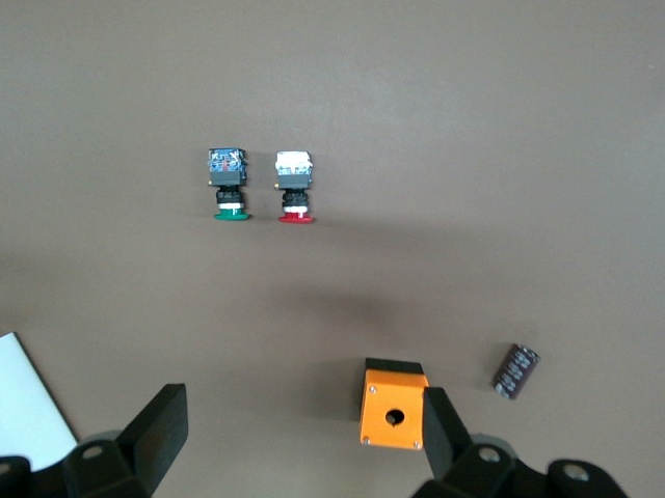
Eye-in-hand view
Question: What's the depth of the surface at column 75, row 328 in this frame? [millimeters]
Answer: 515mm or so.

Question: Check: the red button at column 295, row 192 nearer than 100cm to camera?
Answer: yes

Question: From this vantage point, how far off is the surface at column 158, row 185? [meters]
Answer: It's roughly 0.470m from the lens.

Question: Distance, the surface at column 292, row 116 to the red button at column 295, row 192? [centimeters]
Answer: Roughly 8.5cm in a straight line.

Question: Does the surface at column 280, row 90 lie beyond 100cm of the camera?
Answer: no

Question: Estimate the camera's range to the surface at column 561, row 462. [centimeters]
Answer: Approximately 10.1cm.

